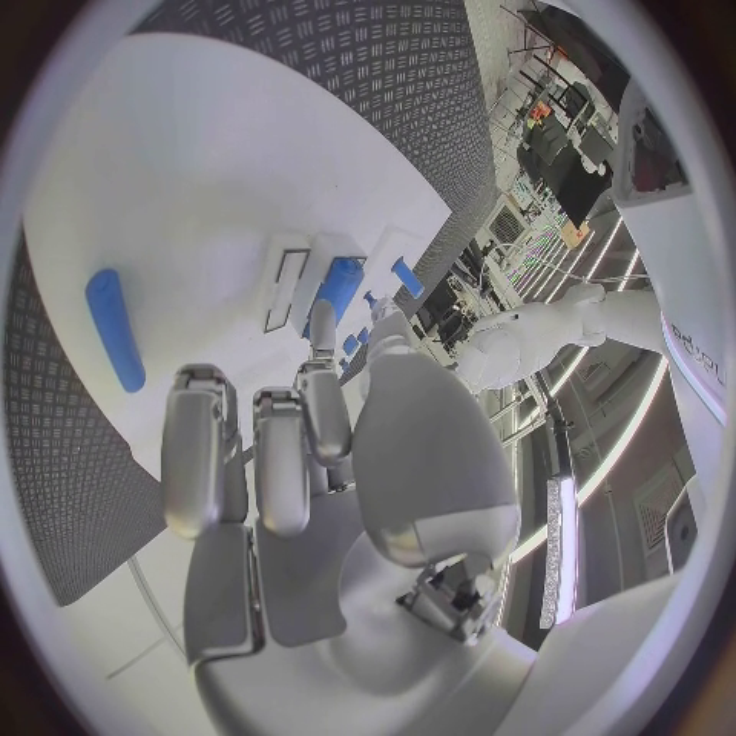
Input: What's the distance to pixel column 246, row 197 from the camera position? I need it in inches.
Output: About 2.9 inches from the camera.
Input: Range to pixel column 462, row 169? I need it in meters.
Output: Pixel column 462, row 169 sits about 0.189 meters away.
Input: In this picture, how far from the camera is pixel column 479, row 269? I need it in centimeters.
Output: Roughly 63.4 centimeters.
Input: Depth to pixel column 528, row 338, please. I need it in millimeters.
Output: Looks like 307 millimeters.
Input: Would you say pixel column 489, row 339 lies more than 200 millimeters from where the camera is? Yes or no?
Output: yes
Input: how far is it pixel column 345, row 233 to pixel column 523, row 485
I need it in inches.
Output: Roughly 99.5 inches in a straight line.
